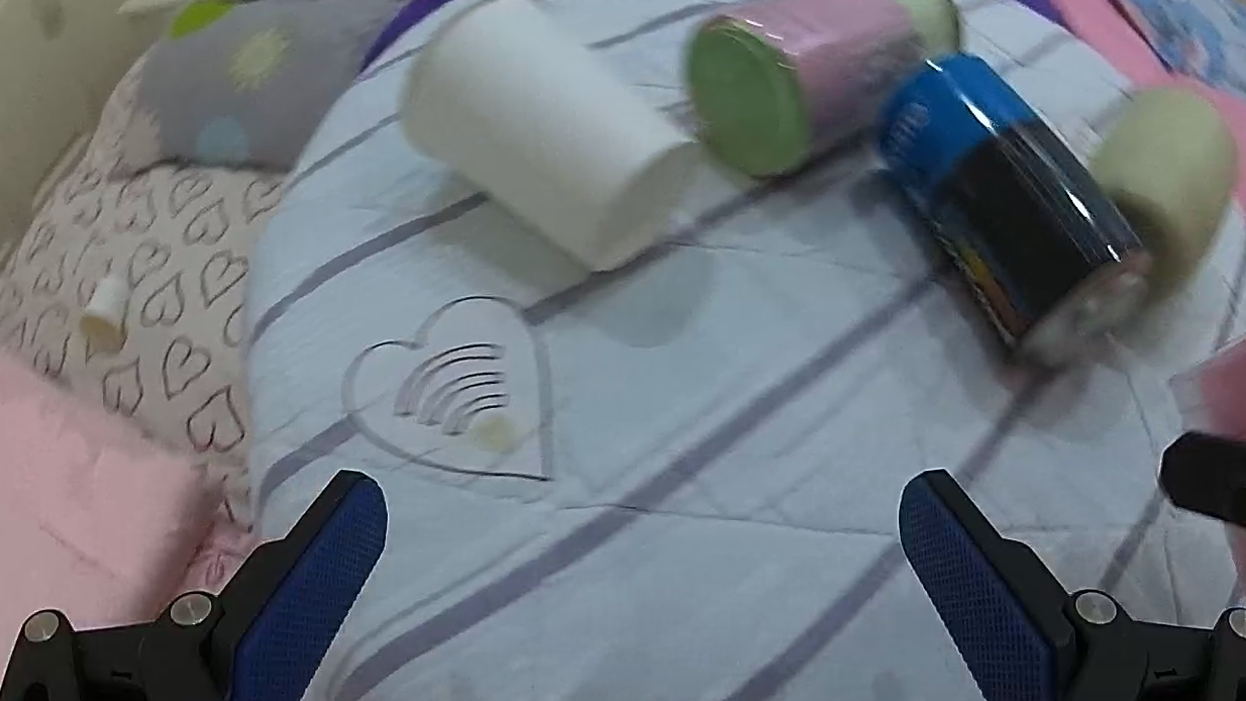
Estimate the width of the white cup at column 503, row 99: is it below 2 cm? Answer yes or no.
No
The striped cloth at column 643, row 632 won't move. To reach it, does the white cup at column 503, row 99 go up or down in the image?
Down
